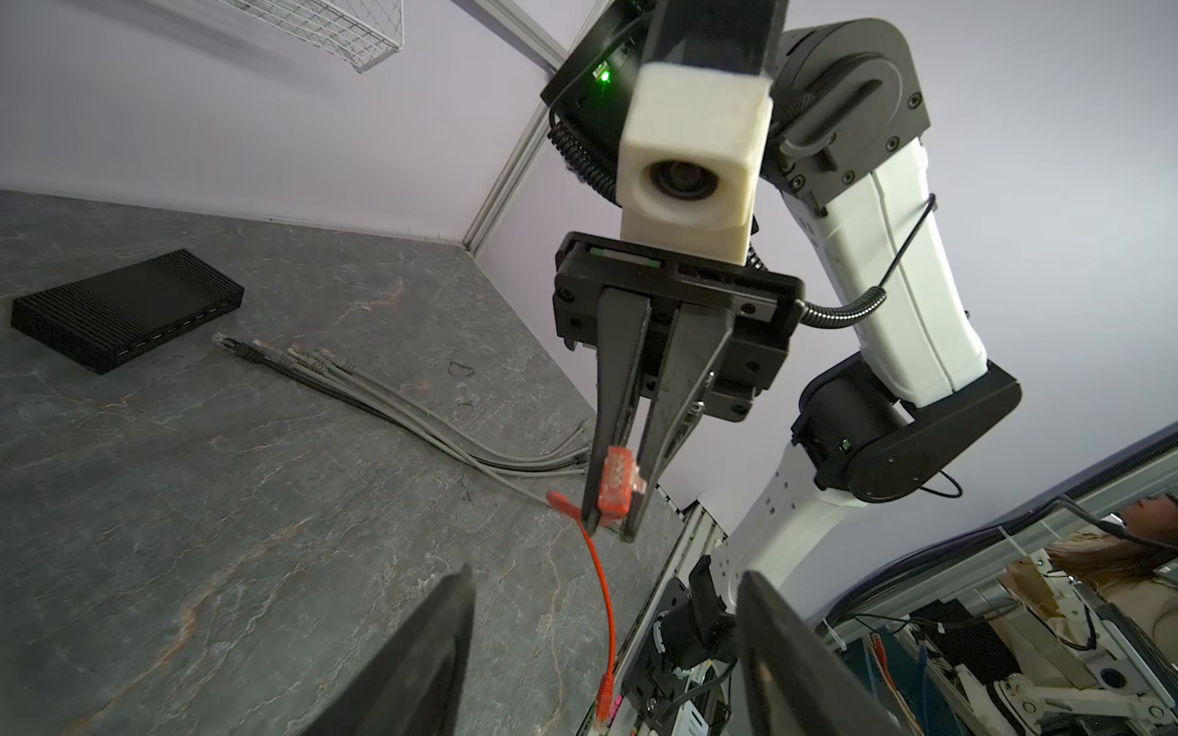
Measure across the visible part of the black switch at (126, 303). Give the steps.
True span ≈ 8.3 cm
Opposite edges: (116, 268), (141, 354)
Span in pixels = √((141 − 116)² + (354 − 268)²) = 90 px
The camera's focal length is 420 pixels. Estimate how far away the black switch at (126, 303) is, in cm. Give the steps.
Depth = focal length × true span ÷ span in pixels = 420 × 8.3 ÷ 90 = 38.7 cm
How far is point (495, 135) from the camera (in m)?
0.802
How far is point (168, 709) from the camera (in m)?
0.253
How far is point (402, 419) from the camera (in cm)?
49.4
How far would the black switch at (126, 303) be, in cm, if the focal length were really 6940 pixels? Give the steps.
Depth = focal length × true span ÷ span in pixels = 6940 × 8.3 ÷ 90 = 640.0 cm
